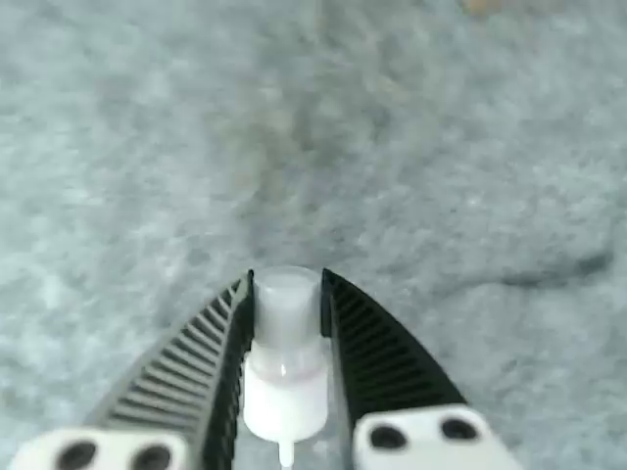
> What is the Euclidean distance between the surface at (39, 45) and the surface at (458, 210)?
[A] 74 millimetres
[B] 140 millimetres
[B]
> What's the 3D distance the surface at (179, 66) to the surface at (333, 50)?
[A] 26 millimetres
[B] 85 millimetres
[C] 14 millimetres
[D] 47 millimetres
[D]
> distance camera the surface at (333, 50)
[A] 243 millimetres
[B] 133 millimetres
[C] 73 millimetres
[B]
